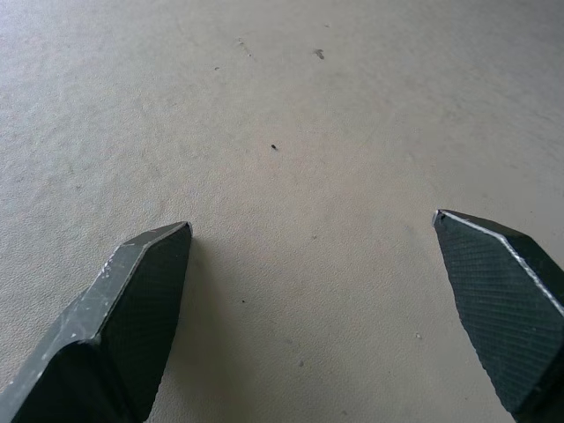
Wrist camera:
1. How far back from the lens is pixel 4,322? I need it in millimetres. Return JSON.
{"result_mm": 81}
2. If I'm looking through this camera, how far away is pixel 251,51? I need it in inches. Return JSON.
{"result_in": 6.4}
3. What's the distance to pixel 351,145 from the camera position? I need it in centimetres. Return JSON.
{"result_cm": 13.6}
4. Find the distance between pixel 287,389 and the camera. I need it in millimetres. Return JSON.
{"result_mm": 84}
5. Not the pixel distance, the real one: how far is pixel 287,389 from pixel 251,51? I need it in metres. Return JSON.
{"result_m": 0.144}
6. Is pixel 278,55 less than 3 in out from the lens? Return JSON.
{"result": false}
